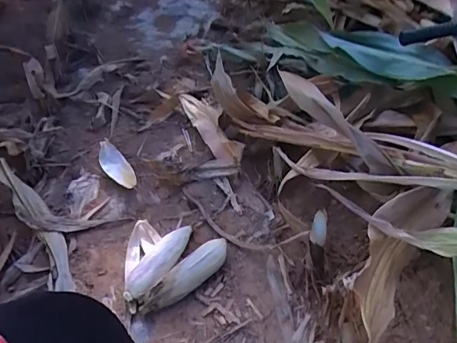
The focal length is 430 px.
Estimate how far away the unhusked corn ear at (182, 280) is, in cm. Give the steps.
Edges: (140, 313), (226, 243)
Actual size ≈ 22.5 cm
Size in the image = √((226 - 140)² + (313 - 243)²) = 111 px
Distance = focal length · actual size / size in the image = 430 · 22.5 / 111 = 87.2 cm
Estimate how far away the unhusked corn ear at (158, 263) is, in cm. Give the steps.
Edges: (191, 227), (124, 296)
Actual size ≈ 20.3 cm
Size in the image = √((191 - 124)² + (296 - 227)²) = 96 px
Distance = focal length · actual size / size in the image = 430 · 20.3 / 96 = 90.9 cm
